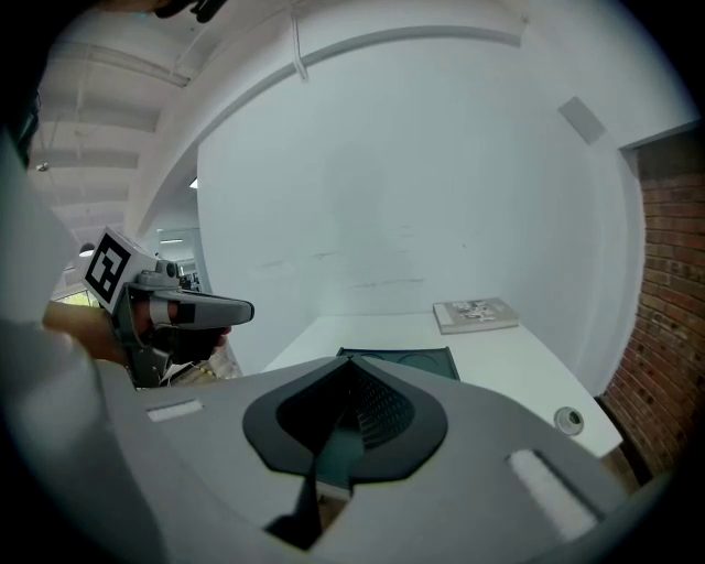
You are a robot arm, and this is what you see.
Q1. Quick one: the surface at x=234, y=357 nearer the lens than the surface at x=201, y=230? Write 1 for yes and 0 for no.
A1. 0

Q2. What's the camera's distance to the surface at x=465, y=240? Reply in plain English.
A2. The distance from the camera to the surface at x=465, y=240 comes out to 52.3 centimetres.

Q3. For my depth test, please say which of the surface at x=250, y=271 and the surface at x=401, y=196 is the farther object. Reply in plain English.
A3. Of the surface at x=250, y=271 and the surface at x=401, y=196, the one farther from the camera is the surface at x=250, y=271.

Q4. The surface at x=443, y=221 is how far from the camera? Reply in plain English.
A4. The z-distance from the camera to the surface at x=443, y=221 is 53.2 centimetres.

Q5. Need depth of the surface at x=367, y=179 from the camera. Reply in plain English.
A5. The range from the camera to the surface at x=367, y=179 is 56.8 centimetres.

